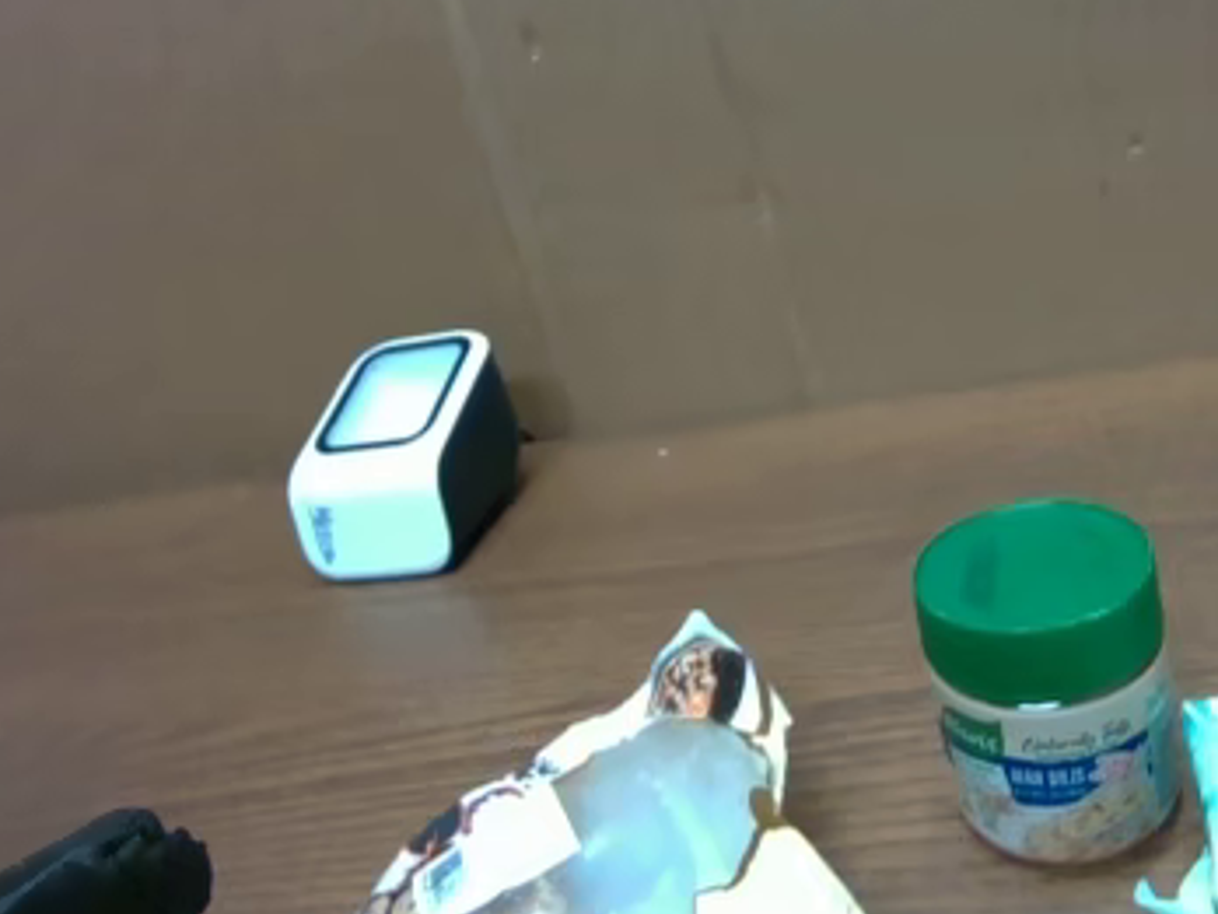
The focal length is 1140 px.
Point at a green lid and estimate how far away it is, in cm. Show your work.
Position in the image: (1037, 579)
Edge pixels: (918, 621), (1157, 586)
Size in pixels = √((1157 − 918)² + (621 − 586)²) = 242 px
Physical size ≈ 6.2 cm
Depth = focal length × physical size ÷ size in pixels = 1140 × 6.2 ÷ 242 = 29.2 cm
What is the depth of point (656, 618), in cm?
49.0
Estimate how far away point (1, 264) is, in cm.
75.3
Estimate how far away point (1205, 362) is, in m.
0.590
